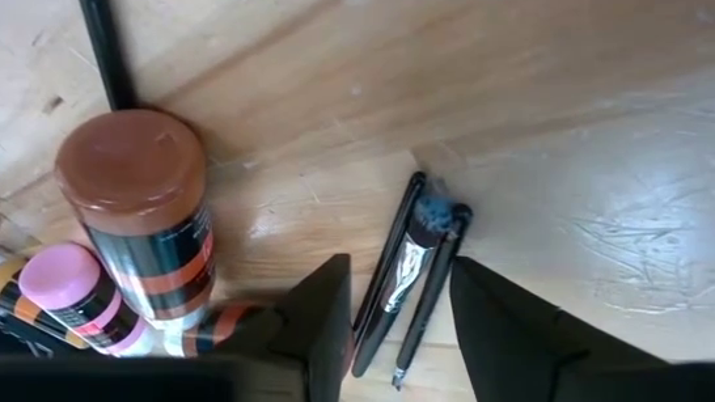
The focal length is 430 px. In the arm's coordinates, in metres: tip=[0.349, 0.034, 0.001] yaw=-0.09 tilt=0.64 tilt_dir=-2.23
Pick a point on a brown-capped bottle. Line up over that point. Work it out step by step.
Brown-capped bottle: pixel (139, 211)
Spot straight below the gripper: (407, 258)
Offset right in the picture ≈ -0.061 m
Offset up in the picture ≈ 0.018 m
Picture right, in the arm's axes = (cos(yaw), sin(yaw)) = (cos(-0.09), sin(-0.09)) = (0.996, -0.090)
Picture up, in the arm's axes = (-sin(yaw), cos(yaw)) = (0.090, 0.996)
Move = offset right × picture right + offset up × picture up = -0.061 × (0.996, -0.090) + 0.018 × (0.090, 0.996) = (-0.059, 0.023) m
New position = tip + move = (0.349, 0.034) + (-0.059, 0.023) = (0.290, 0.057) m
Length of the move = √((-0.059)² + 0.023²) = 0.063 m
Lined up before the move (within 0.02 m)? 0.063 ≥ 0.02, so no
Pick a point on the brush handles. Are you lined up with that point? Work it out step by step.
Brush handles: pixel (388, 295)
Spot straight below the gripper: (407, 258)
Offset right in the picture ≈ -0.004 m
Offset up in the picture ≈ -0.023 m
Picture right, in the arm's axes = (cos(yaw), sin(yaw)) = (cos(-0.09), sin(-0.09)) = (0.996, -0.090)
Picture up, in the arm's axes = (-sin(yaw), cos(yaw)) = (0.090, 0.996)
Move = offset right × picture right + offset up × picture up = -0.004 × (0.996, -0.090) + (-0.023) × (0.090, 0.996) = (-0.006, -0.023) m
New position = tip + move = (0.349, 0.034) + (-0.006, -0.023) = (0.343, 0.011) m
Length of the move = √((-0.006)² + (-0.023)²) = 0.024 m
Lined up (within 0.02 m)? 0.024 ≥ 0.02, so no
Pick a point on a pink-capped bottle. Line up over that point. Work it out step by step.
Pink-capped bottle: pixel (67, 288)
Spot straight below the gripper: (407, 258)
Offset right in the picture ≈ -0.166 m
Offset up in the picture ≈ -0.098 m
Picture right, in the arm's axes = (cos(yaw), sin(yaw)) = (cos(-0.09), sin(-0.09)) = (0.996, -0.090)
Picture up, in the arm's axes = (-sin(yaw), cos(yaw)) = (0.090, 0.996)
Move = offset right × picture right + offset up × picture up = -0.166 × (0.996, -0.090) + (-0.098) × (0.090, 0.996) = (-0.174, -0.083) m
New position = tip + move = (0.349, 0.034) + (-0.174, -0.083) = (0.175, -0.049) m
Length of the move = √((-0.174)² + (-0.083)²) = 0.193 m
Lined up before the move (within 0.02 m)? 0.193 ≥ 0.02, so no
